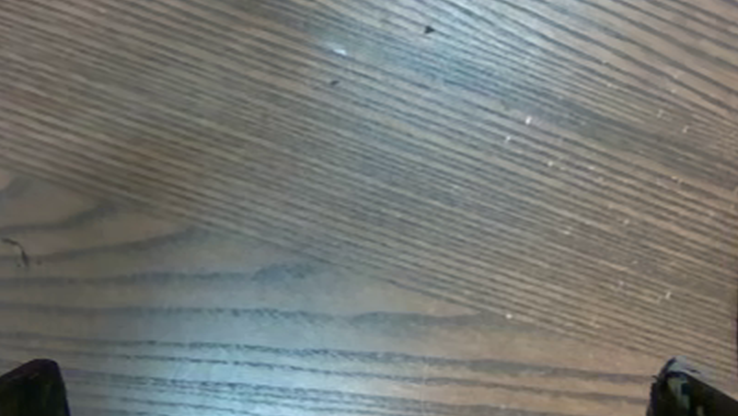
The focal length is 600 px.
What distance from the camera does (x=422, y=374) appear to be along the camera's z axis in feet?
0.820

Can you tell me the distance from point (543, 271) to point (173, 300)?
0.147m

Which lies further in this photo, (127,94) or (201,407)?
(201,407)

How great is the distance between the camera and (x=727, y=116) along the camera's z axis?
23.7 cm

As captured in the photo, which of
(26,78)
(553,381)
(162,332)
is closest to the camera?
(26,78)

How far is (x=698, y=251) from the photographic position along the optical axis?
249 millimetres

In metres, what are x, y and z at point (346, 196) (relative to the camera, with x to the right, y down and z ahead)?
(-0.009, -0.005, 0.229)

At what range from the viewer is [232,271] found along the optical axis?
0.232m

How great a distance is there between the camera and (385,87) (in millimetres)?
221

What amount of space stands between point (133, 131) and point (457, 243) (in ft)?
0.425

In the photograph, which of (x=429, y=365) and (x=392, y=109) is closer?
(x=392, y=109)

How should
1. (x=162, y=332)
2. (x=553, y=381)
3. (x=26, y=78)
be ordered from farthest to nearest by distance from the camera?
1. (x=553, y=381)
2. (x=162, y=332)
3. (x=26, y=78)

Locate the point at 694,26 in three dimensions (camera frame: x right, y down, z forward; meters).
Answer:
(0.125, -0.070, 0.227)

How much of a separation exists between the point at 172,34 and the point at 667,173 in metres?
0.198

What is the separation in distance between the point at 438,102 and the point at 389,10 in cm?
3.8

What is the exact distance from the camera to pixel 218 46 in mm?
212

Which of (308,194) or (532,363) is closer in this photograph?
(308,194)

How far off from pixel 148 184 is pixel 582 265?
0.174 m

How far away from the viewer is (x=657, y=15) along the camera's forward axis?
0.225m

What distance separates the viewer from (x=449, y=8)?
21.7 cm

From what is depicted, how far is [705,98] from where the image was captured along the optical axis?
0.769 feet

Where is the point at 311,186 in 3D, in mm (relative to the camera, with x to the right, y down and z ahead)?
(-22, -8, 227)

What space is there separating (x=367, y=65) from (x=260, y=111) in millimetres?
43
